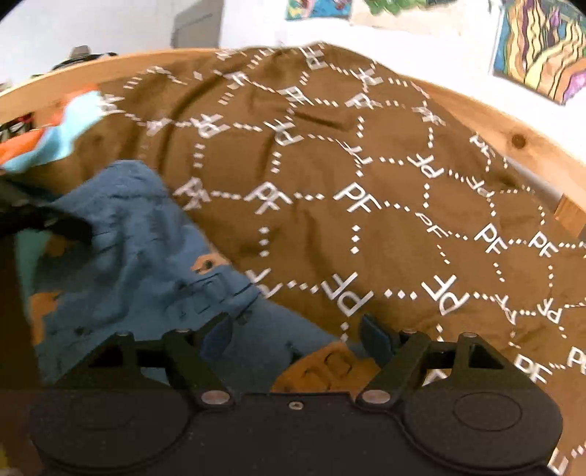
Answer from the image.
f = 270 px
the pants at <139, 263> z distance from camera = 0.177 m
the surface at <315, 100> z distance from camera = 0.277 m
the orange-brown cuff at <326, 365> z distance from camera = 0.146 m
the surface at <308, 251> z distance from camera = 0.211 m
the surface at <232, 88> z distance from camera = 0.255 m
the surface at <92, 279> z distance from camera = 0.164 m
